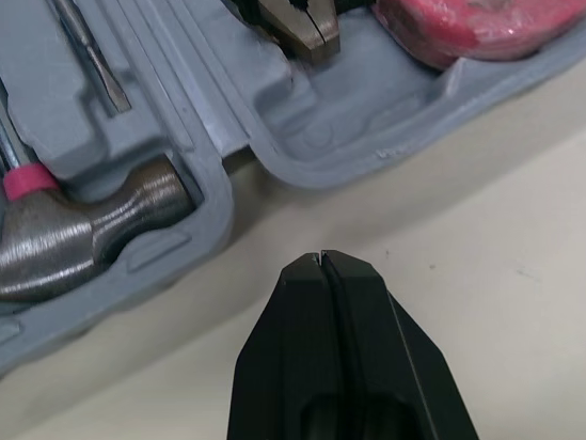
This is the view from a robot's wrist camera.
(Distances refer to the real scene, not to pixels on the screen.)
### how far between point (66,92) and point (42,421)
Around 9.1 centimetres.

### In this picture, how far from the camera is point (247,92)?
Around 10.8 centimetres.

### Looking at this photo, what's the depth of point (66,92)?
Around 11.1 centimetres.

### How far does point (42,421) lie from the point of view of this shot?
Around 11.2 centimetres.

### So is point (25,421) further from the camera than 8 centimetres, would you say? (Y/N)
Y.

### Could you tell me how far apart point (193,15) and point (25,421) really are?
Around 12.2 centimetres.

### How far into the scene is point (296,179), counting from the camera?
Around 10.0 centimetres.

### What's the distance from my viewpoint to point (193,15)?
Around 11.5 centimetres.

